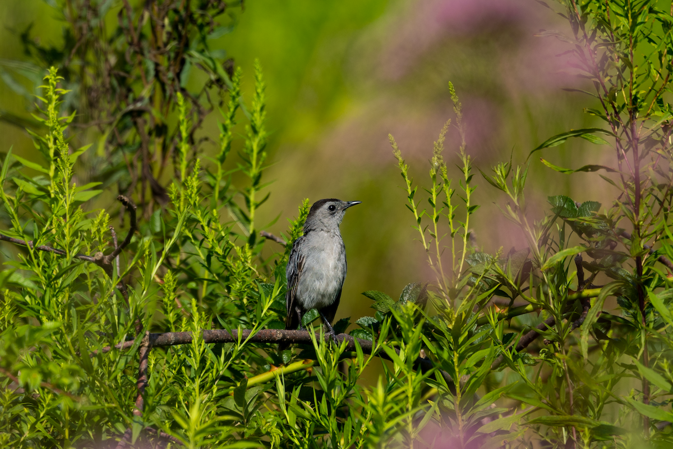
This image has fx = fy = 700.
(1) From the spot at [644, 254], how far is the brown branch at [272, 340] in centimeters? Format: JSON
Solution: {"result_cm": 40.0}
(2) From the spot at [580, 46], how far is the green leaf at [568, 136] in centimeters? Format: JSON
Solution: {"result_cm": 9.4}
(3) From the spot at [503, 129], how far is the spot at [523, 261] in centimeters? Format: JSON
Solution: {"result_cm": 42.4}
